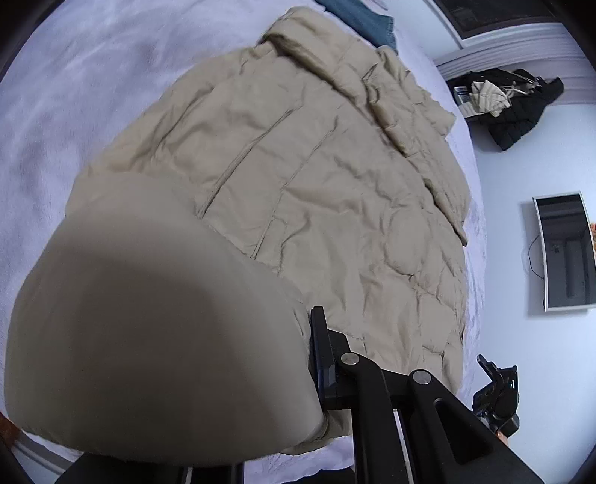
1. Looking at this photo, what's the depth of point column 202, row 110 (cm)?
Approximately 10.7 cm
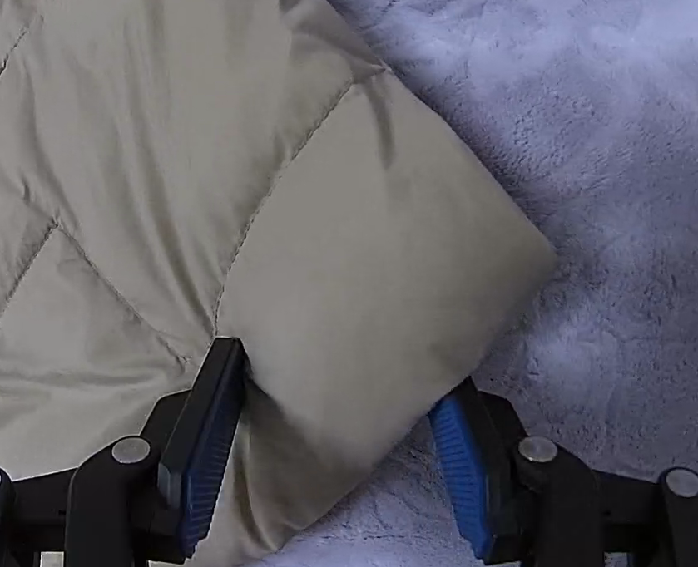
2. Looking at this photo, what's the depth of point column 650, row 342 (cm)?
Approximately 10.9 cm
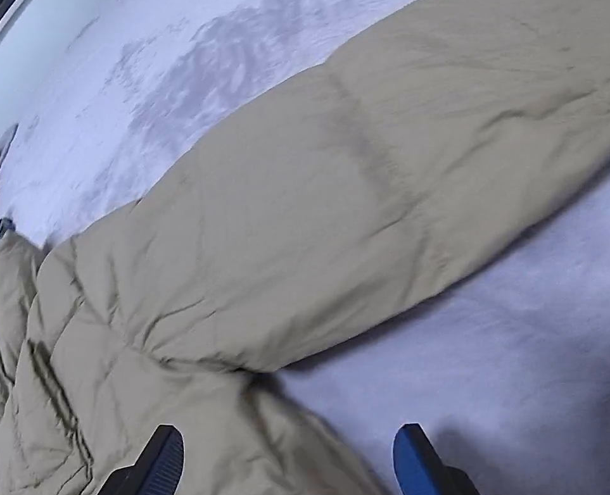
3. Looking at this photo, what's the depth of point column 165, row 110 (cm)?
Approximately 36.1 cm
